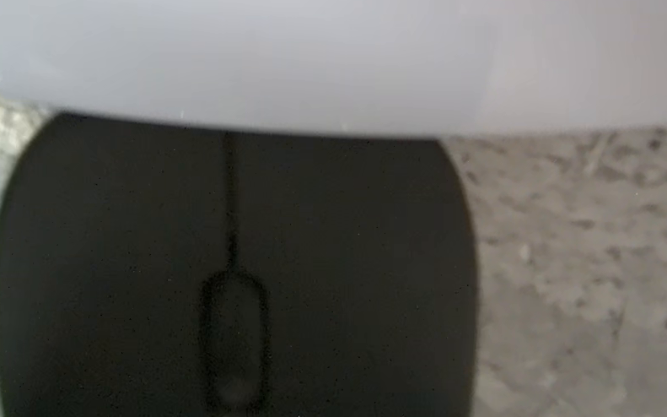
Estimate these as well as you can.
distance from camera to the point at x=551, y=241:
9 centimetres.
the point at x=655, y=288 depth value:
10 centimetres.
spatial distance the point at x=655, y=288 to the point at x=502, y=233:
3 centimetres.
